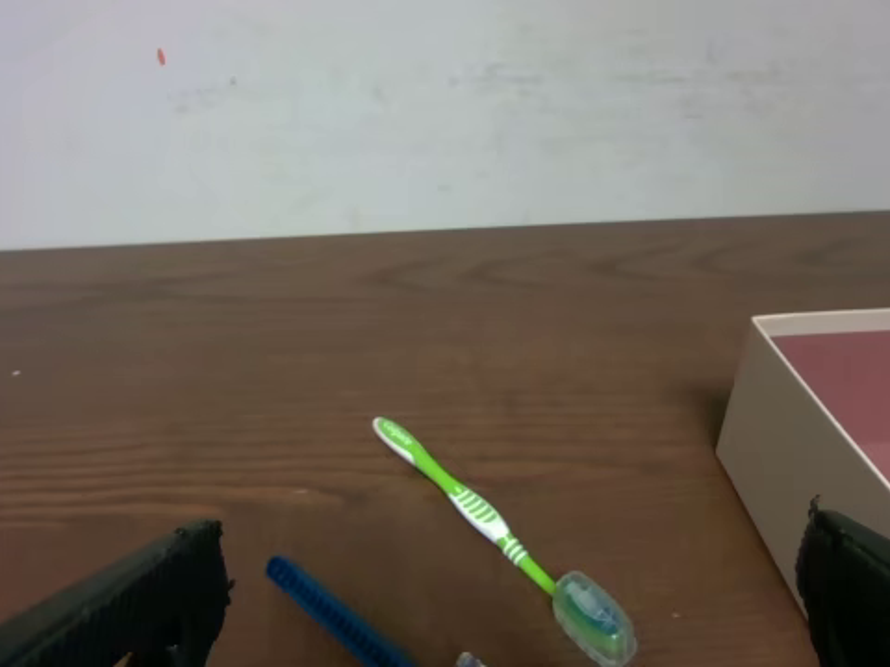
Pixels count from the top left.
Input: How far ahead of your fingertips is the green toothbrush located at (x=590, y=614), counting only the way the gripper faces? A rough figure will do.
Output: 0.09 m.
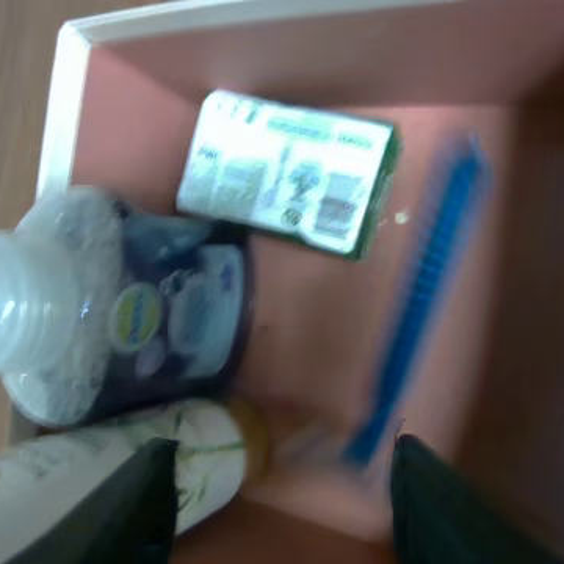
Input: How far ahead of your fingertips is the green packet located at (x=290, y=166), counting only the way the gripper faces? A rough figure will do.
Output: 0.14 m.
